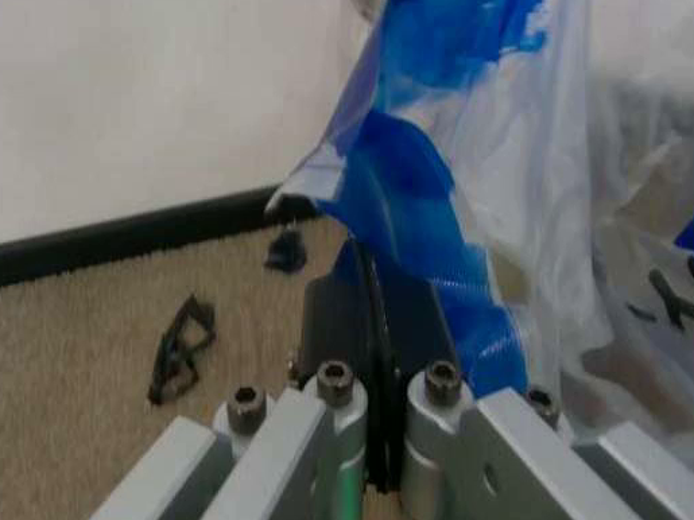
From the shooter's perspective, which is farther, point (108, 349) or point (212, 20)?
point (108, 349)

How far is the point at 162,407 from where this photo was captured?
45.7 cm

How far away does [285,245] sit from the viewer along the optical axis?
1.843ft

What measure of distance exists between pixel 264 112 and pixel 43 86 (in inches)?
8.48

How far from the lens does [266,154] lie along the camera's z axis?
51.6 centimetres

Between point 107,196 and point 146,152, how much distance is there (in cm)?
6.9

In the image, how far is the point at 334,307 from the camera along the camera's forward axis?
0.387ft

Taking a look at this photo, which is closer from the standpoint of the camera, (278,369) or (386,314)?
(386,314)

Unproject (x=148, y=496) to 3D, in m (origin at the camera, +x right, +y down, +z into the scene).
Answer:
(-0.030, 0.027, 0.065)

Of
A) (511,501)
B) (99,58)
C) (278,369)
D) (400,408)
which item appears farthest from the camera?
(278,369)

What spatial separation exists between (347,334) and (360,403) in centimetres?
1.9

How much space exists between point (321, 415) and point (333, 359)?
2.1cm

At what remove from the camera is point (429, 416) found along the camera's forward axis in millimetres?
89

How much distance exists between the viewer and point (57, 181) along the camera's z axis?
46.7 centimetres

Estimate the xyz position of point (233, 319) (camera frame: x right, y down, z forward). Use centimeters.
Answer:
(-13.4, 5.3, 51.2)

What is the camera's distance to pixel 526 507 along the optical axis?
0.070 m

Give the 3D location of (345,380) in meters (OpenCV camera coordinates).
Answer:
(0.000, 0.019, 0.091)

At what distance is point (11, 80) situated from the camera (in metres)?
0.393

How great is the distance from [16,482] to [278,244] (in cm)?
33.6

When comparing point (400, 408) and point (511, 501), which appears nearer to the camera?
point (511, 501)

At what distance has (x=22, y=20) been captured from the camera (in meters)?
0.368

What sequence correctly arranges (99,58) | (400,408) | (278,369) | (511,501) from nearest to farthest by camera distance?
1. (511,501)
2. (400,408)
3. (99,58)
4. (278,369)

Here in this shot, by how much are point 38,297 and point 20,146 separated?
15.6cm
